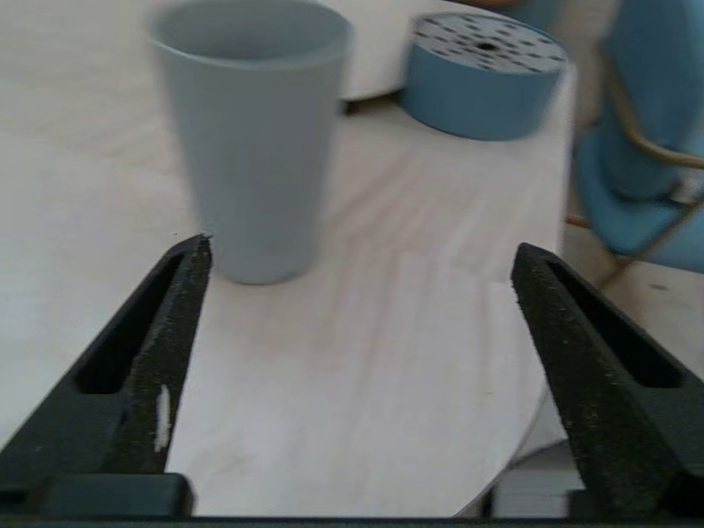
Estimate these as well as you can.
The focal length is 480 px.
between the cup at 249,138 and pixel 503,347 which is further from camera Pixel 503,347.
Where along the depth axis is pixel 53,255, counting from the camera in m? Approx. 0.234 m.
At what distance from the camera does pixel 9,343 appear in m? Approx. 0.192 m.
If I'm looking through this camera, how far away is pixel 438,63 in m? Approx. 0.339 m.
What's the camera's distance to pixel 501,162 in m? Approx. 0.347 m.
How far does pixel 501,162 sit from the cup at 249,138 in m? Approx. 0.226 m.
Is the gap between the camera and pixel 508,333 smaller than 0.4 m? Yes.
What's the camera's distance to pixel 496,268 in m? Approx. 0.259 m.
